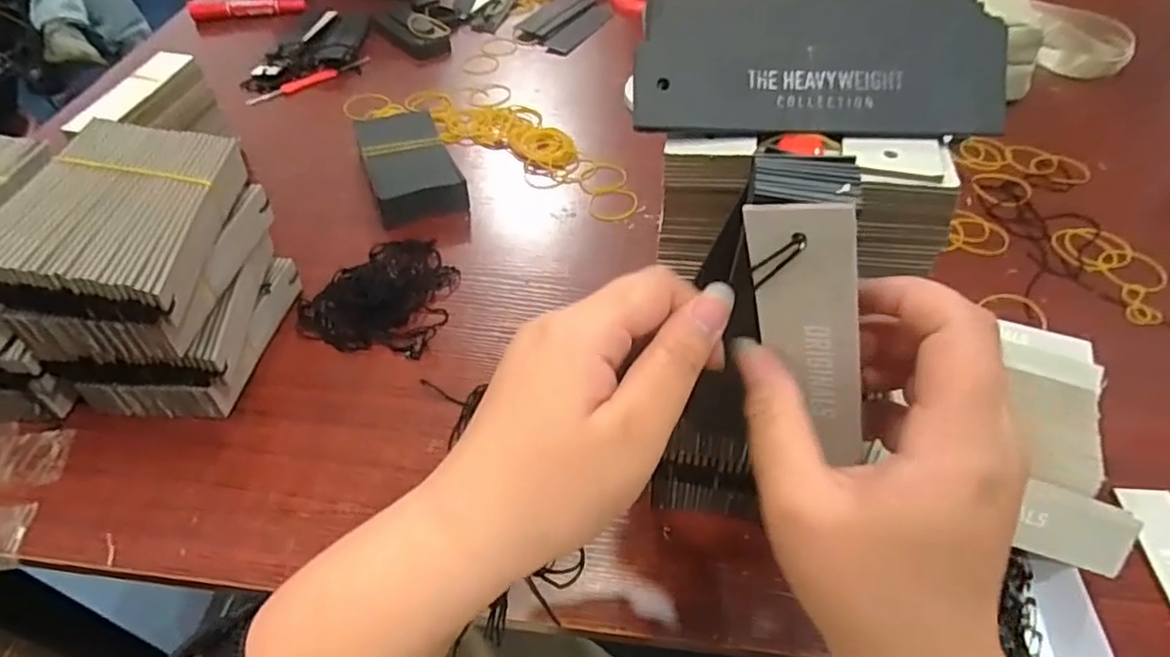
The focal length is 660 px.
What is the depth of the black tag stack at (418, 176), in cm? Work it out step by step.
Endpoints: (401, 113), (423, 218)
Physical span ~ 10.0 cm
Apparent span = sqrt((423 - 401)**2 + (218 - 113)**2) = 107 px
Depth = focal length * physical span / apparent span = 660 * 10.0 / 107 = 61.7 cm
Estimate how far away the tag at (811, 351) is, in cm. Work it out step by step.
Endpoints: (827, 202), (837, 466)
Physical span ~ 8.9 cm
Apparent span = sqrt((837 - 827)**2 + (466 - 202)**2) = 264 px
Depth = focal length * physical span / apparent span = 660 * 8.9 / 264 = 22.2 cm
